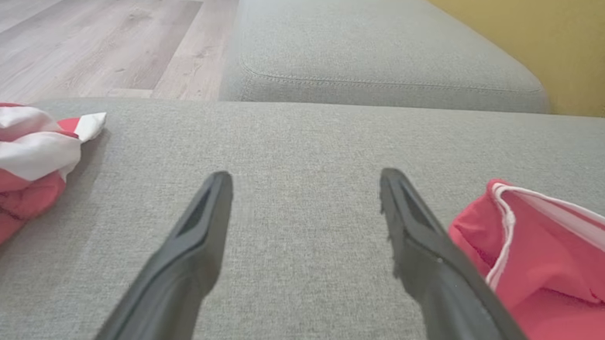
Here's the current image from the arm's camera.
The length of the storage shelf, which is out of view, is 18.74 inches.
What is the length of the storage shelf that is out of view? 18.74 inches.
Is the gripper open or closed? The gripper is open.
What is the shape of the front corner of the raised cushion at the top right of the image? The front corner of the raised cushion is rounded.
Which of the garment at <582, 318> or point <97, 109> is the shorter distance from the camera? the garment at <582, 318>
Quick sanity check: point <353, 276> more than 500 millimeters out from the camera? no
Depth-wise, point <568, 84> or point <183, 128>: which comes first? point <183, 128>
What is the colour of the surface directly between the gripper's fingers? The surface between the gripper's fingers is grey.
